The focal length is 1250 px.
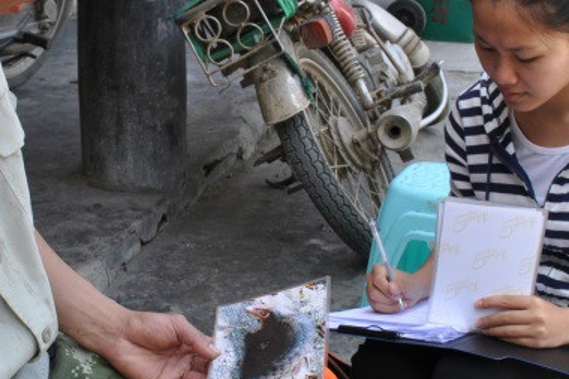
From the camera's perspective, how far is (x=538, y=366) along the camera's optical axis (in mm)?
2379

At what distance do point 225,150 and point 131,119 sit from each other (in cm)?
70

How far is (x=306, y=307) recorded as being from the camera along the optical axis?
2179 millimetres

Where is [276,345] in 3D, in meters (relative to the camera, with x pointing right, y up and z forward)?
(-0.01, -0.26, 2.10)

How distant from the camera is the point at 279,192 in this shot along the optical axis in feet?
15.9

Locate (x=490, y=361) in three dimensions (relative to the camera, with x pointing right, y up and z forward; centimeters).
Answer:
(39, -32, 237)

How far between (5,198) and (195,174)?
2.83 m

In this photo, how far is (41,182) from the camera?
4.52 m

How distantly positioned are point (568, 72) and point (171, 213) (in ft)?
7.70

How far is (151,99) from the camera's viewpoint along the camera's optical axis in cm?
438

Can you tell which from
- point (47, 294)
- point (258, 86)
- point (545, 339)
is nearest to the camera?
point (47, 294)

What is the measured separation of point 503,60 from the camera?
89.9 inches

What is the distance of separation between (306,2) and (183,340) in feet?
7.09

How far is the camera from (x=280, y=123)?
13.1ft

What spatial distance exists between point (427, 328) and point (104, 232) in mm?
1910

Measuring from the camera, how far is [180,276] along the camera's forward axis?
402 cm

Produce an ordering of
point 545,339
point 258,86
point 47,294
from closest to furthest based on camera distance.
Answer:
point 47,294 → point 545,339 → point 258,86

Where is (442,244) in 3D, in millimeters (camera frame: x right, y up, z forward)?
(300, -105, 2398)

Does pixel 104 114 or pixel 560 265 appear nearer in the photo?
pixel 560 265

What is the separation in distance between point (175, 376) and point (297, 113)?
1.96 meters

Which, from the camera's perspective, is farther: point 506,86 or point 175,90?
point 175,90

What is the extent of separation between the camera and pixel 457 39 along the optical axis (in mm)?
7369

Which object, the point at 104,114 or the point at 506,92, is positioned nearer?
the point at 506,92
